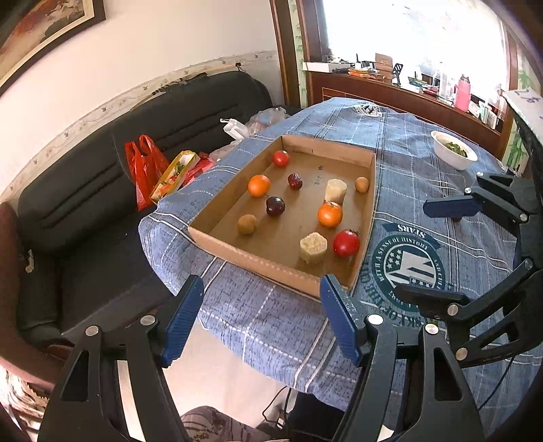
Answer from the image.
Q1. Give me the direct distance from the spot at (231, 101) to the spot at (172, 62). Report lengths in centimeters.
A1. 51.9cm

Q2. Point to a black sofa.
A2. (85, 190)

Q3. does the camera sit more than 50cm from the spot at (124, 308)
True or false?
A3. true

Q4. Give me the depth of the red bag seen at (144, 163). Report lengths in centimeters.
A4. 88.5cm

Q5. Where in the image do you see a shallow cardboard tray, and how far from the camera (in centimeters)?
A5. (257, 265), 22.1cm

